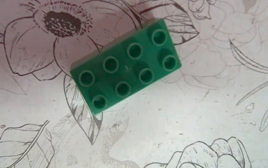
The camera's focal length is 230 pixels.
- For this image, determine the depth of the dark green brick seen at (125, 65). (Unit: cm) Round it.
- The dark green brick seen at (125, 65) sits about 14 cm away.
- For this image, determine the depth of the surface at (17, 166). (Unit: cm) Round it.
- The surface at (17, 166) sits about 16 cm away.
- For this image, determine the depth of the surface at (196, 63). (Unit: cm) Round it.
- The surface at (196, 63) sits about 17 cm away.
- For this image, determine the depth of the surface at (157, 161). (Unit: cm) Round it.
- The surface at (157, 161) sits about 19 cm away.
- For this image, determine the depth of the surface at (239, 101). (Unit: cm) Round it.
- The surface at (239, 101) sits about 19 cm away.
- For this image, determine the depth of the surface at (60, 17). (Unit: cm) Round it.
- The surface at (60, 17) sits about 14 cm away.
